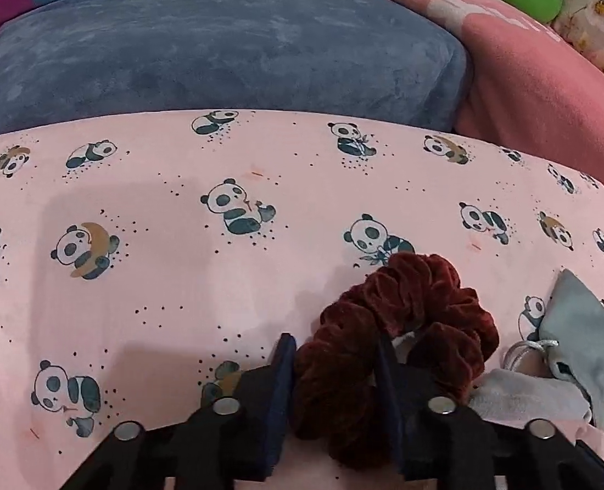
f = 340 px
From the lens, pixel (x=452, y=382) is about 101 mm away.
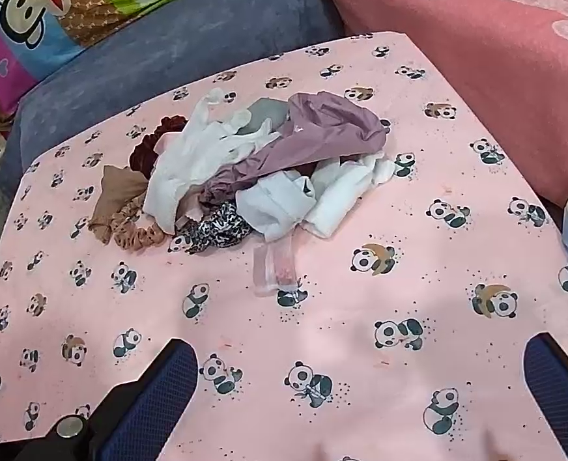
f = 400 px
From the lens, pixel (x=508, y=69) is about 429 mm away.
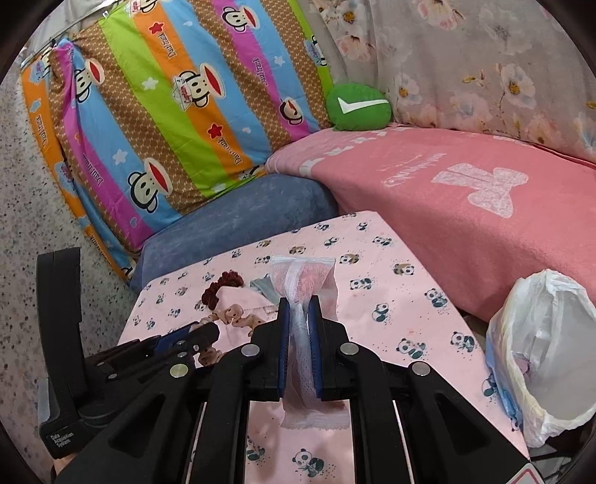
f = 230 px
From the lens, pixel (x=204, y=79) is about 684 mm away.
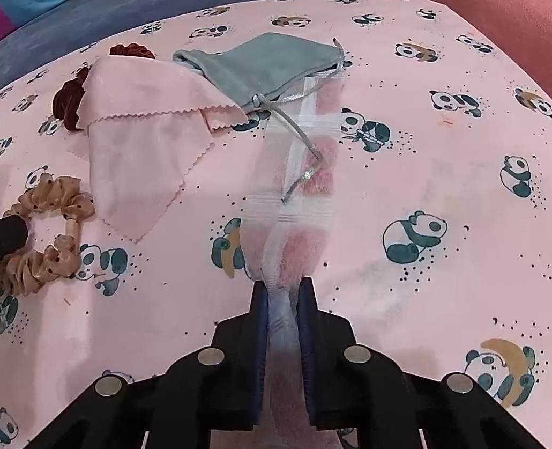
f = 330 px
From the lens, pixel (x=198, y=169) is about 167 mm away.
